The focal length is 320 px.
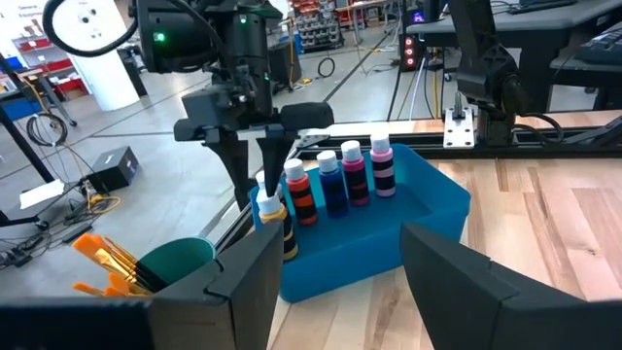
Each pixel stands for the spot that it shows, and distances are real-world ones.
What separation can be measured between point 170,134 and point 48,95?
276.5cm

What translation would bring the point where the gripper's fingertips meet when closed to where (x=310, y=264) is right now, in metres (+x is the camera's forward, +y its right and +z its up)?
(0.225, -0.014, -0.073)

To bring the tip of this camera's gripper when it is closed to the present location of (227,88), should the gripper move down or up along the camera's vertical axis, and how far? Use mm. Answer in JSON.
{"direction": "up", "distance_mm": 102}

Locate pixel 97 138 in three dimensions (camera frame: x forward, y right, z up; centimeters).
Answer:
(419.8, -290.8, 53.0)

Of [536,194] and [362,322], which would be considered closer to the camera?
[362,322]

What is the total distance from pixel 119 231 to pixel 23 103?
1454mm

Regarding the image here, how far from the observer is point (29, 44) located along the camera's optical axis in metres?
4.679

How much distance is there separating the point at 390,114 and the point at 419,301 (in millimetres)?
2988

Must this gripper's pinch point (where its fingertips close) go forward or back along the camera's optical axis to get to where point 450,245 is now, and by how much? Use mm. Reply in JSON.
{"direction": "back", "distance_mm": 26}

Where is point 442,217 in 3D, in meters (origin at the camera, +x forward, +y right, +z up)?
(0.351, 0.144, -0.044)

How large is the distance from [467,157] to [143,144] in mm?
3853

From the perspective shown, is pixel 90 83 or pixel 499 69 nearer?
pixel 499 69

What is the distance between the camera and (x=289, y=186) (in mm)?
452

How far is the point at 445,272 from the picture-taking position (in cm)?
7.6

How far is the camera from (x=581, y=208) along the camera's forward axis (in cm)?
39.5

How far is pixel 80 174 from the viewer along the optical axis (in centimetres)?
303.2

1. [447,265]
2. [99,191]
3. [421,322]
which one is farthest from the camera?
[99,191]

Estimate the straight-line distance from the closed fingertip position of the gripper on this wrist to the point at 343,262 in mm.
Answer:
250

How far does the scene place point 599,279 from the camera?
12.27 inches

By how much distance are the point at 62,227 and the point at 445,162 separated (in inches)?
113.37

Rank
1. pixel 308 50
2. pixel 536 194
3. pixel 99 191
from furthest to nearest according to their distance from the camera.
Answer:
pixel 308 50
pixel 99 191
pixel 536 194

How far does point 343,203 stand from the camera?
0.475m

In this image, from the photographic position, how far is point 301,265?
33.2cm

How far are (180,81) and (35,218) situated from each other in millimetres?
4091

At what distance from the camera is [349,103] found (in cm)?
341.4

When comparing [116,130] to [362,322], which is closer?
[362,322]

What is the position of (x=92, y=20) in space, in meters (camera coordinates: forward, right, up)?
(4.890, -3.470, 2.466)
